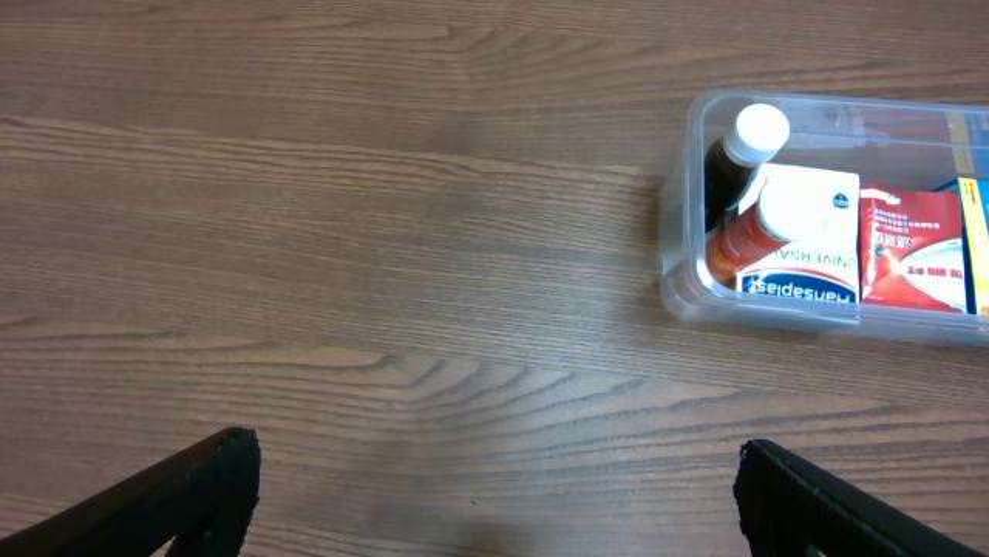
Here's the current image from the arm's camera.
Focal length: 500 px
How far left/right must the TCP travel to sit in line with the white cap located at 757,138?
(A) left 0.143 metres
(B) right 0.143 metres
(B) right 0.143 metres
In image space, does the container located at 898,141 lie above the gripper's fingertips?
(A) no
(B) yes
(B) yes
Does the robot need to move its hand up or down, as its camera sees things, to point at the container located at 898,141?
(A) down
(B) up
(B) up
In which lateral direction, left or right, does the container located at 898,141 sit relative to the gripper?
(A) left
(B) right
(B) right
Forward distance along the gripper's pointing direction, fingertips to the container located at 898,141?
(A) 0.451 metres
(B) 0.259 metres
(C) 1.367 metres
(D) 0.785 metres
(B) 0.259 metres
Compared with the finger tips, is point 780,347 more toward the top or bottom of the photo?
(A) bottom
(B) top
(B) top
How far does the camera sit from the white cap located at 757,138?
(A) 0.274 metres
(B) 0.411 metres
(A) 0.274 metres
